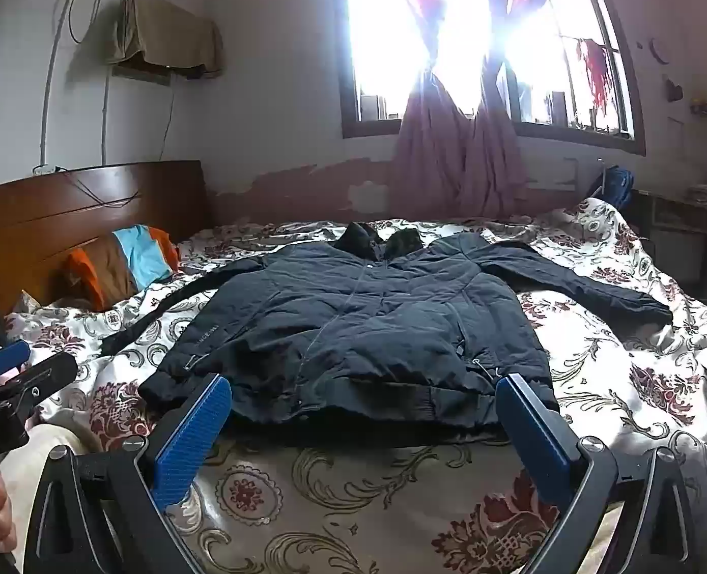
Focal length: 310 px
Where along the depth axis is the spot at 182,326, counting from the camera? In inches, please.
18.7
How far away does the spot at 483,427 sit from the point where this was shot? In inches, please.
9.6
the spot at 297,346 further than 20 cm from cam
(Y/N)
Y
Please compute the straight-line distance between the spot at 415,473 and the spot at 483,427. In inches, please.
3.0
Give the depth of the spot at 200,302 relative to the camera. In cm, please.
53.1
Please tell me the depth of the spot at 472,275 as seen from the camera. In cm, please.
57.0
